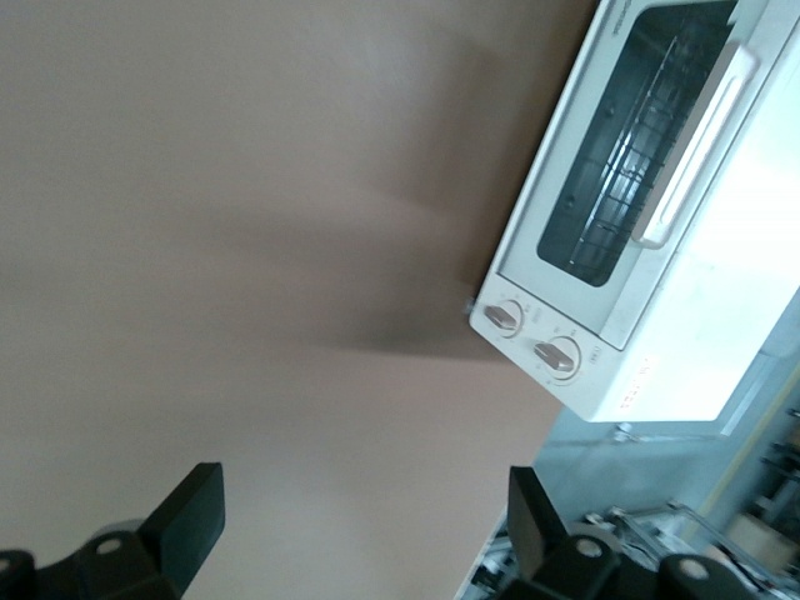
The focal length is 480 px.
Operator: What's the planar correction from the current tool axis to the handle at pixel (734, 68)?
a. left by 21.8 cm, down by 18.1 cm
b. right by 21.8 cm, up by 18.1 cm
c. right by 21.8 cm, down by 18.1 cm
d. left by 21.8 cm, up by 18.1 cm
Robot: b. right by 21.8 cm, up by 18.1 cm
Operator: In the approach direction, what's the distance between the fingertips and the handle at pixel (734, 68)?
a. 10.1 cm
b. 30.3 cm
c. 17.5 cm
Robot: c. 17.5 cm
